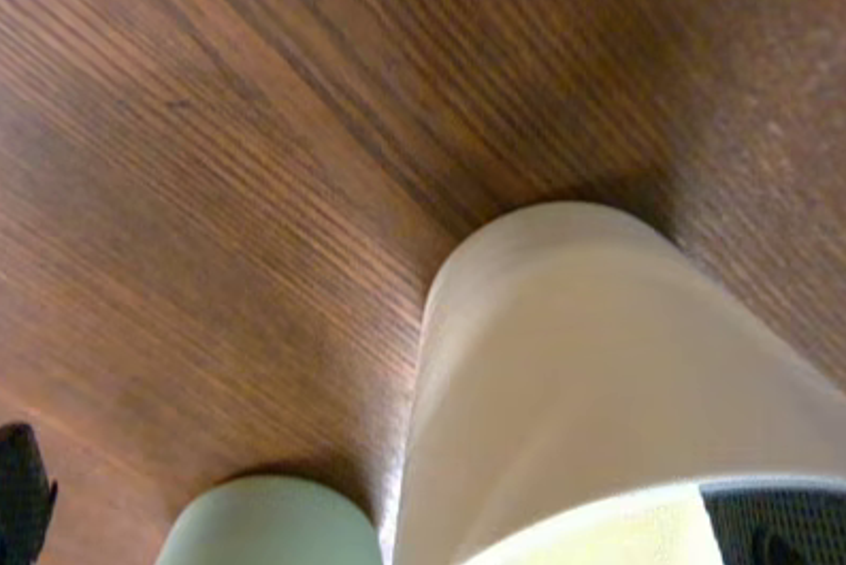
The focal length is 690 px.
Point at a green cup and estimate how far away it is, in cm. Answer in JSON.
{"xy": [269, 538], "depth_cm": 16.1}
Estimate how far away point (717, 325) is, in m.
0.098
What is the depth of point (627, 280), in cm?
10.9
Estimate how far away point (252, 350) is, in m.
0.162
